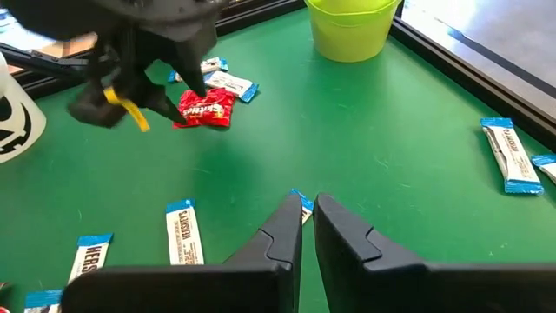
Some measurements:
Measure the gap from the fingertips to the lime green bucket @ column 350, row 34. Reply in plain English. The straight-line distance between the gripper tips and the lime green bucket @ column 350, row 34 is 33.8 cm.
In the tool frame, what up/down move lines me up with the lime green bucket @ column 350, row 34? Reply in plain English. In the gripper's frame, the vertical correction needed to align with the lime green bucket @ column 350, row 34 is 7.7 cm up.
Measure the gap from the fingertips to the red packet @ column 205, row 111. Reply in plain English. The straight-line distance between the gripper tips and the red packet @ column 205, row 111 is 29.8 cm.
